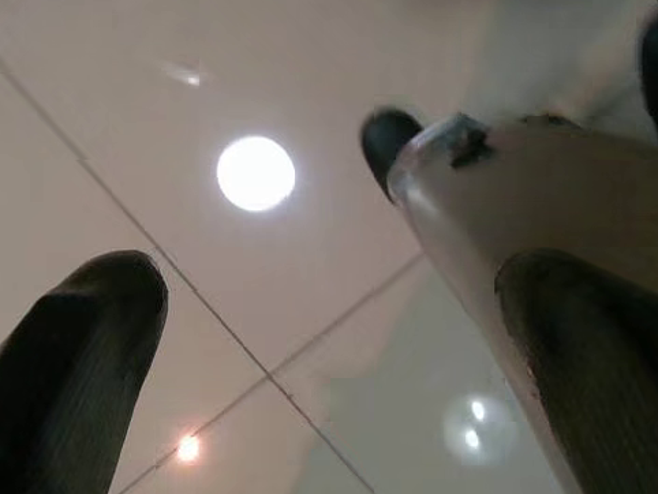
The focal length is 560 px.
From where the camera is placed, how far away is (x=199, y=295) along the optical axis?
689mm

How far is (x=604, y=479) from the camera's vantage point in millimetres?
78

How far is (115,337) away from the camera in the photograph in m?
0.08

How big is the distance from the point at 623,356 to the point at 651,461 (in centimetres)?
1.2

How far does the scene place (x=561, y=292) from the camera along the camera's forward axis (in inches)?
3.41

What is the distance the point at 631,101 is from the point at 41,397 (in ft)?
2.18

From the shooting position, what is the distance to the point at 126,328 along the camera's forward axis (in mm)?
81

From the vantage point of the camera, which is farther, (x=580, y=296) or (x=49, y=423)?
(x=580, y=296)

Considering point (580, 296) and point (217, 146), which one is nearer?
point (580, 296)

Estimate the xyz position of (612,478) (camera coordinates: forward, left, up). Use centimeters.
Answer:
(7.6, -3.7, -3.0)

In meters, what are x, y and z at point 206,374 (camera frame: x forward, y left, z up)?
(0.713, 0.158, -0.164)

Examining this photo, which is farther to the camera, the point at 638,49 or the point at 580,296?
the point at 638,49

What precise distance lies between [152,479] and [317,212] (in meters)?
0.45

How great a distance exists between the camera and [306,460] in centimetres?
73.9

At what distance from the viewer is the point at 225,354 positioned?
70.3 cm

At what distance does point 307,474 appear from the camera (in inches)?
29.39

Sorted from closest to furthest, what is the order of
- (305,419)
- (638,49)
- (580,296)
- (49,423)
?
(49,423), (580,296), (638,49), (305,419)

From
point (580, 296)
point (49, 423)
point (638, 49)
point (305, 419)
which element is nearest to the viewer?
point (49, 423)

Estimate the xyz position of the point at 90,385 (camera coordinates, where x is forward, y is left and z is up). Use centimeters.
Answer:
(6.9, 3.0, -1.8)

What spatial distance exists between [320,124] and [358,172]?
2.71 inches

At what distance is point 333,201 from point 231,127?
144 mm

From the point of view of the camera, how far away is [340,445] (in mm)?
729

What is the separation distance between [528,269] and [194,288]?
0.62m
